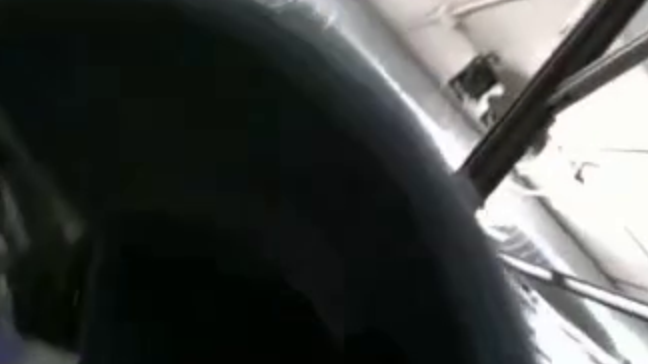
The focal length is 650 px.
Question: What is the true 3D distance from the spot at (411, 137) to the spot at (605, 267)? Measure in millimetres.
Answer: about 5276 millimetres

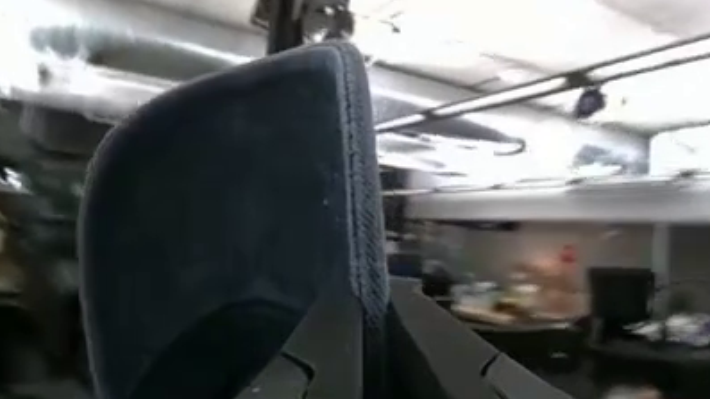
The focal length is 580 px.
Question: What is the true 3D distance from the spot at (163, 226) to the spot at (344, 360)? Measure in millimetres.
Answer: about 89 millimetres

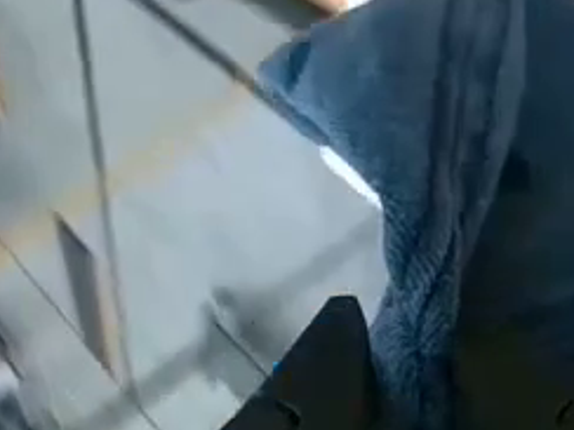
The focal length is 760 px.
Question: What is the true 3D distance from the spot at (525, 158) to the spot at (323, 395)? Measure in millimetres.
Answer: about 55 millimetres

